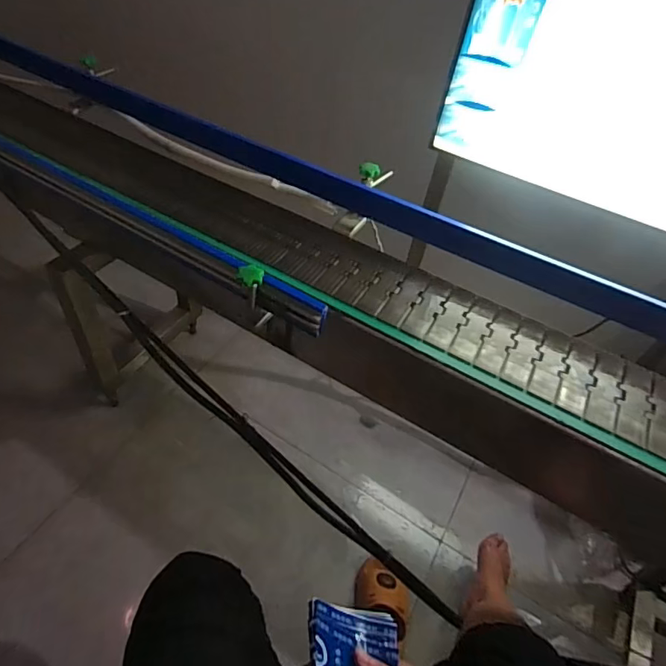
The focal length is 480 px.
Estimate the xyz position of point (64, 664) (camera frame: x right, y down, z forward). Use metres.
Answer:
(-0.503, 0.613, 0.928)

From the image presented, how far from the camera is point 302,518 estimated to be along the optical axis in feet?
3.922

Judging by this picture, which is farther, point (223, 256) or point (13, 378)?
point (13, 378)

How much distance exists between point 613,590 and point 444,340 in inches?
35.95

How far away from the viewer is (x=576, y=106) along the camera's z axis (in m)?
0.982

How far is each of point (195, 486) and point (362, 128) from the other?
118.8 centimetres

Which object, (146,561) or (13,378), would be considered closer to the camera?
(146,561)

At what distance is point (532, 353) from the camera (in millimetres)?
745

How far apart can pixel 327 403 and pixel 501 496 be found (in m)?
0.499

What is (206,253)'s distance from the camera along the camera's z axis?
0.710m

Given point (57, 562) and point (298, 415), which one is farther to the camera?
point (298, 415)

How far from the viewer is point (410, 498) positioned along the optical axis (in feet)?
4.365

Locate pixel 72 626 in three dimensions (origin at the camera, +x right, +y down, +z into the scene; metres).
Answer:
(-0.510, 0.566, 0.965)

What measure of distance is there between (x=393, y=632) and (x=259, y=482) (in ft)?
2.355

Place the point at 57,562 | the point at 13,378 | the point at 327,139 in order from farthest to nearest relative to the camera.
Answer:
the point at 327,139
the point at 13,378
the point at 57,562

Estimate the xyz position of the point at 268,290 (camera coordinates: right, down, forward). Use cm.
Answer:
(-9.3, -6.2, 67.1)

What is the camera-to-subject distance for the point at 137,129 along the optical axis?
42.37 inches

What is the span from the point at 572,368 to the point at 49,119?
1.230 meters

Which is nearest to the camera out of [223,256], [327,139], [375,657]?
[375,657]

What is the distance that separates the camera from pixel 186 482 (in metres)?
1.180

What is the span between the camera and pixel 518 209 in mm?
1146

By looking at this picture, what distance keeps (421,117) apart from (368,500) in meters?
1.124

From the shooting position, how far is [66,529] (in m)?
1.064
